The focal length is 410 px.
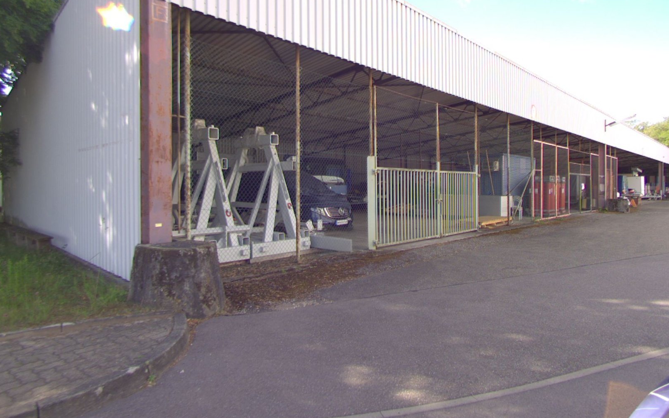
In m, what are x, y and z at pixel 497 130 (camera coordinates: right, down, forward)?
(11.24, -5.18, 28.21)

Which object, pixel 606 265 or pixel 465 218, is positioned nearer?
pixel 606 265

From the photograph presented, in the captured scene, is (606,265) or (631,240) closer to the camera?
(606,265)

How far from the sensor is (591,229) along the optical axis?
14.0 m

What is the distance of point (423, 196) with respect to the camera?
10.6 m

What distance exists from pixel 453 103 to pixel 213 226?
1427 cm

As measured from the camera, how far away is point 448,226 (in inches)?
460

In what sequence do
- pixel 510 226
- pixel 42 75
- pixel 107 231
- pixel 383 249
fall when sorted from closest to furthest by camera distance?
pixel 107 231, pixel 383 249, pixel 42 75, pixel 510 226

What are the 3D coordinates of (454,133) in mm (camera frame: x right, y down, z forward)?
(7885, -4809, 26956)

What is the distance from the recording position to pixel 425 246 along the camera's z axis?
9.84 m

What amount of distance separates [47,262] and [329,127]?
17193 mm

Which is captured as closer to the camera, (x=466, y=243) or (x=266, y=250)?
(x=266, y=250)

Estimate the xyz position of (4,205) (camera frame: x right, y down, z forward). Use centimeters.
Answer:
(-1201, -12, 1495)

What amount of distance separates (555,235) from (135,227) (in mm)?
11517

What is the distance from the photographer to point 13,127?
13.3 meters

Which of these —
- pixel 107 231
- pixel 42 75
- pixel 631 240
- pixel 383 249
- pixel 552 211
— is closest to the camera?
pixel 107 231

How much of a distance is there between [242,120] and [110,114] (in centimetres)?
1107

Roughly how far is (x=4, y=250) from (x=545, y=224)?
16.0 meters

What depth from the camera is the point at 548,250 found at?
32.0 feet

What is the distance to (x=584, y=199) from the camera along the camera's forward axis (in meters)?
24.8

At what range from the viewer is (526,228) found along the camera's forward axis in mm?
13826

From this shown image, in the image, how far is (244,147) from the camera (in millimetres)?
9756

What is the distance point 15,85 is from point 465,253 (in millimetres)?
14136
